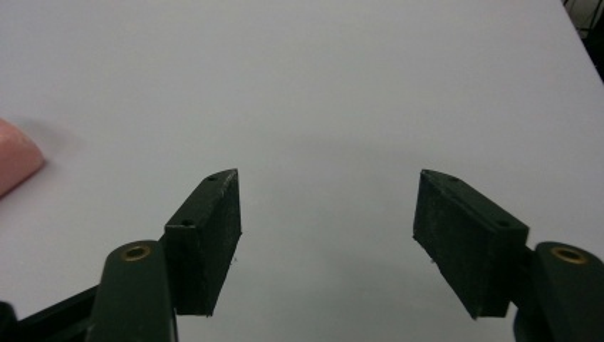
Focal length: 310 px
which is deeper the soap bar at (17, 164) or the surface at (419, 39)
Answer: The surface at (419, 39)
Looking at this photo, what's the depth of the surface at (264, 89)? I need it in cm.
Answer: 20.8 cm
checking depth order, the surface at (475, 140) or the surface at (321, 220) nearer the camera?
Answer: The surface at (321, 220)
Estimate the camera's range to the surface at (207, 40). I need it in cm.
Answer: 24.8 cm
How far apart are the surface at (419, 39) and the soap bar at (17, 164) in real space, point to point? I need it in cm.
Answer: 27.1 cm
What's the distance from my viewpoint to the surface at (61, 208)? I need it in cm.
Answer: 15.3 cm
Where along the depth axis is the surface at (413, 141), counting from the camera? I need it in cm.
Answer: 17.5 cm
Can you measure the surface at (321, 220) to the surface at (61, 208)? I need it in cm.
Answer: 12.9 cm
